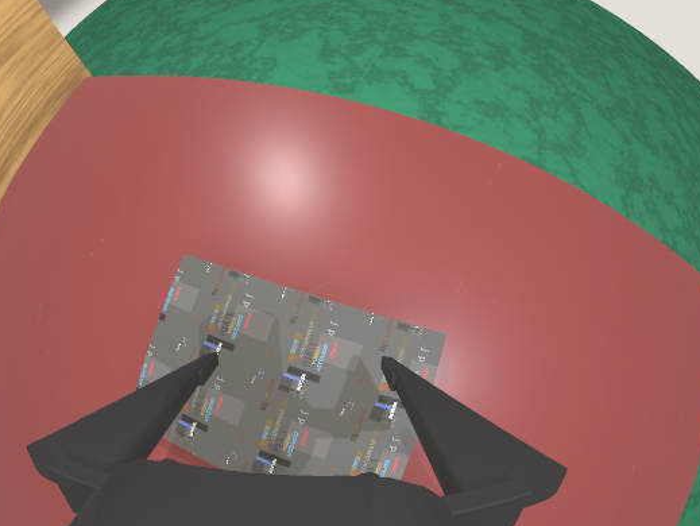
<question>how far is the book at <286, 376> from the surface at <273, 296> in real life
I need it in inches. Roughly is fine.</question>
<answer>2</answer>
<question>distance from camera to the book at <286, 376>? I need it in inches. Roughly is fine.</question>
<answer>7</answer>
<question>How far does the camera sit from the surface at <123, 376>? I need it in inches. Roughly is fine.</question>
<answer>8</answer>
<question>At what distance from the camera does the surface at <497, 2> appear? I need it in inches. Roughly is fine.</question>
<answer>67</answer>
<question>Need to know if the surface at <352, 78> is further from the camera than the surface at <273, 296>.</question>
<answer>yep</answer>
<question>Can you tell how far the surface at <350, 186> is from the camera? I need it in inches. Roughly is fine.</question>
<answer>10</answer>
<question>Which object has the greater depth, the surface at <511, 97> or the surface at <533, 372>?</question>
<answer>surface at <511, 97></answer>
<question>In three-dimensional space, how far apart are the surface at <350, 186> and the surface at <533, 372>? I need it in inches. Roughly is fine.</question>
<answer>9</answer>
